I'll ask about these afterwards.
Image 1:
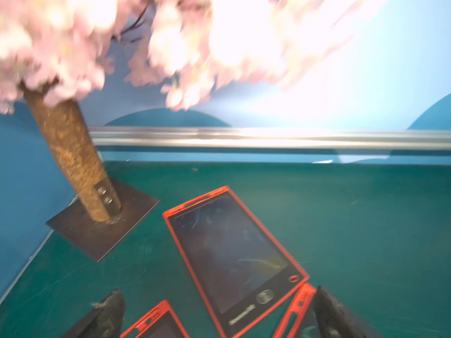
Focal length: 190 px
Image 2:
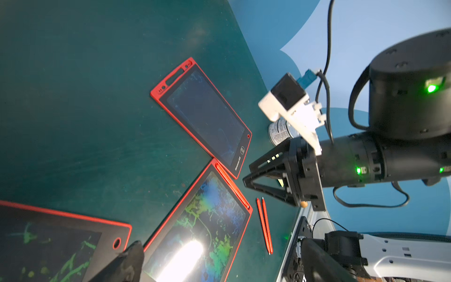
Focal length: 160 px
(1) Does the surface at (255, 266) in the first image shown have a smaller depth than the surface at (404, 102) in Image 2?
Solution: Nope
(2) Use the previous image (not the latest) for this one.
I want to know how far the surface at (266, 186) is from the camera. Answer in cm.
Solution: 40.3 cm
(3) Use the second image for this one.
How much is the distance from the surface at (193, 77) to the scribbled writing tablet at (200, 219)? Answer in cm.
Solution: 25.2 cm
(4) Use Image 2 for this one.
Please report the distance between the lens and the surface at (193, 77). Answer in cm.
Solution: 31.8 cm
